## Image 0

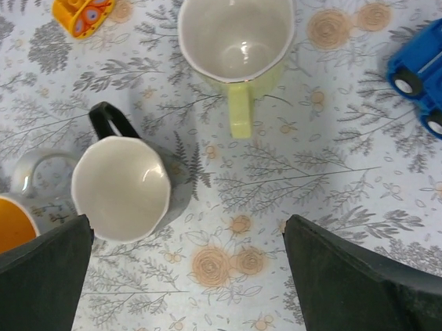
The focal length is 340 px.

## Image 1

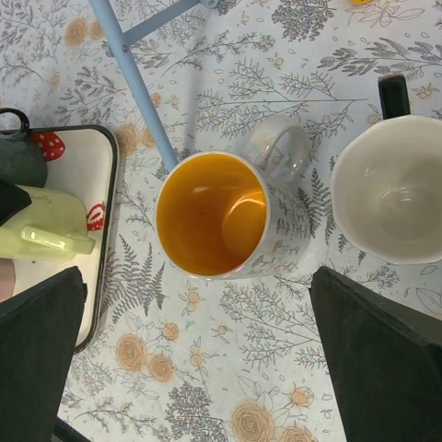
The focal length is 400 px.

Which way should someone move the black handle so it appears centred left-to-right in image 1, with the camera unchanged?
left

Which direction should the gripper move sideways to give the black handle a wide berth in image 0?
right

